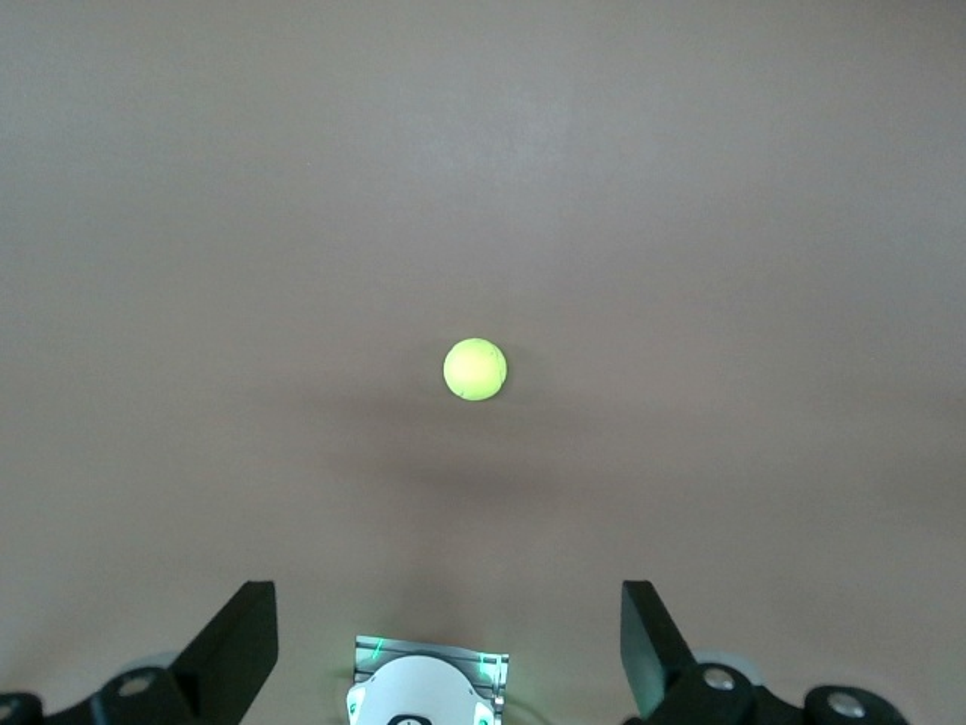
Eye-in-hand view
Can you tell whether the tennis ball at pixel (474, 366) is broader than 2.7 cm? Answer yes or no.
Yes
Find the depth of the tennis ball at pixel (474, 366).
It's 0.60 m away.
